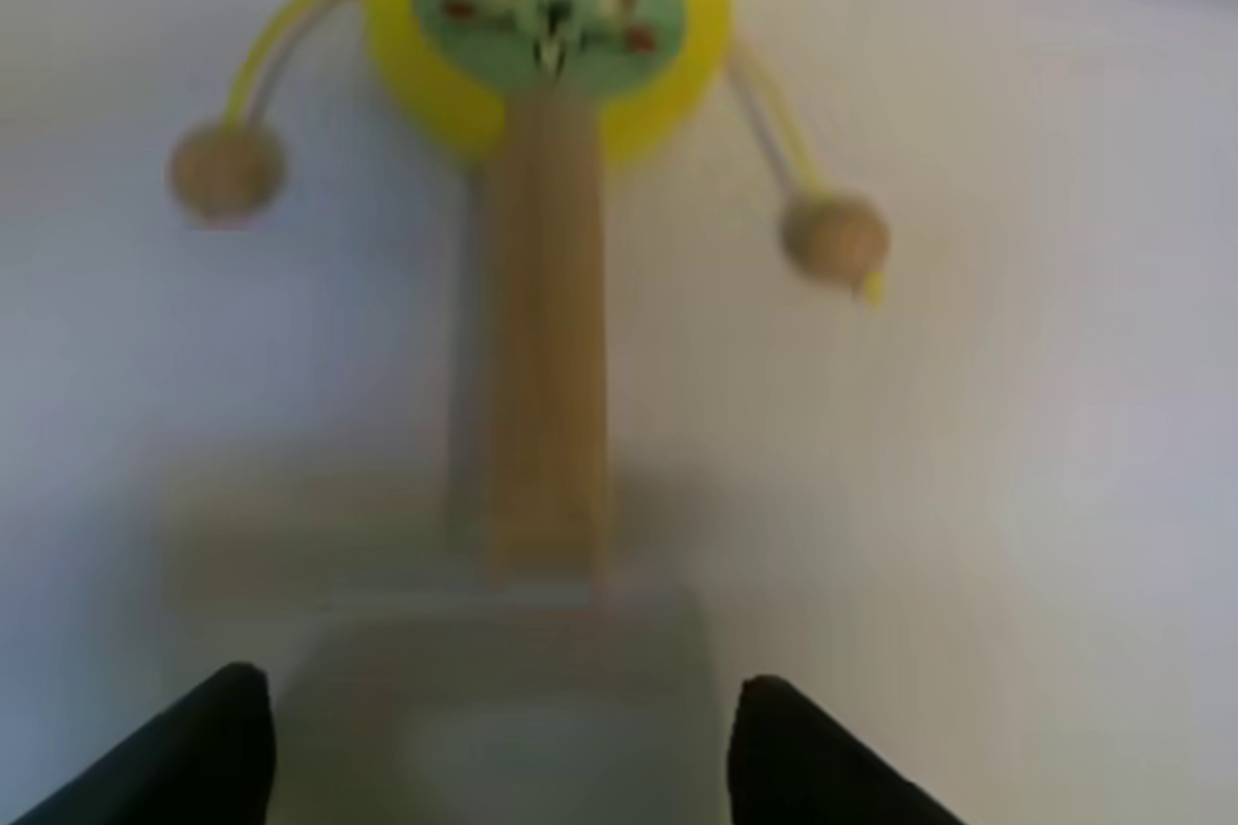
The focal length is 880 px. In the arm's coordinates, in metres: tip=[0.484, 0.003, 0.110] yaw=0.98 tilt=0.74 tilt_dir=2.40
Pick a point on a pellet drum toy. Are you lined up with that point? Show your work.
Pellet drum toy: pixel (541, 219)
Spot straight below the gripper: (491, 678)
Offset right in the image ~ 0.003 m
Offset up in the image ~ 0.058 m
Image right, in the arm's axes = (cos(yaw), sin(yaw)) = (cos(0.98), sin(0.98)) = (0.557, 0.830)
Image up, in the arm's axes = (-sin(yaw), cos(yaw)) = (-0.830, 0.557)
Move = offset right * image right + offset up * image up = 0.003 * (0.557, 0.830) + 0.058 * (-0.830, 0.557) = (-0.046, 0.035) m
Target = tip + move = (0.484, 0.003) + (-0.046, 0.035) = (0.438, 0.038) m
Distance to move = sqrt((-0.046)**2 + 0.035**2) = 0.058 m
Lined up (within 0.02 m)? 0.058 >= 0.02, so no
